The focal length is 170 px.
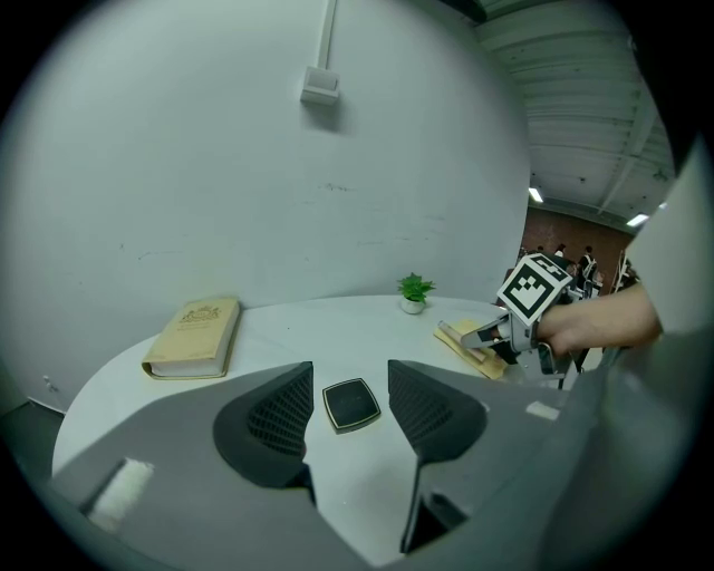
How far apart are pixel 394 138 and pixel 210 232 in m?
0.58

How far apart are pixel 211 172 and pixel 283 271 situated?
305 millimetres

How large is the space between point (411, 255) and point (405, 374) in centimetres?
58.5

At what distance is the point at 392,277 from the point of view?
0.60 meters

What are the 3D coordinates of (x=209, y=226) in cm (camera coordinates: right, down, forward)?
(-33.7, -13.3, 31.3)

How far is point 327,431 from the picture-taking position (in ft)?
0.57

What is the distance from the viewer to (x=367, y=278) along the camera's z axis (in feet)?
1.83

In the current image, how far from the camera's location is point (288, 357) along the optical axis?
0.29m

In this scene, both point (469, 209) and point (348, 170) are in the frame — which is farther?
point (469, 209)

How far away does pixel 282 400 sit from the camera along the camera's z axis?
0.07 meters

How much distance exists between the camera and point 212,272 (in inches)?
13.82

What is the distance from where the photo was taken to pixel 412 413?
0.07 meters

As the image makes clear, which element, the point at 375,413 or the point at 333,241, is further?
the point at 333,241

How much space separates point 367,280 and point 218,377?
47.4cm

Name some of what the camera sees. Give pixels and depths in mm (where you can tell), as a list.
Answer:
- tan book (195, 336)
- square dark compact (351, 405): 195 mm

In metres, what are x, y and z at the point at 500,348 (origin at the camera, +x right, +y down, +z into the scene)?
(0.245, 0.108, 0.215)

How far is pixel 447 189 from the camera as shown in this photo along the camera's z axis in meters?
0.58

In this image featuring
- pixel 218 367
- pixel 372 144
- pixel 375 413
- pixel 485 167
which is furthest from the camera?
pixel 485 167
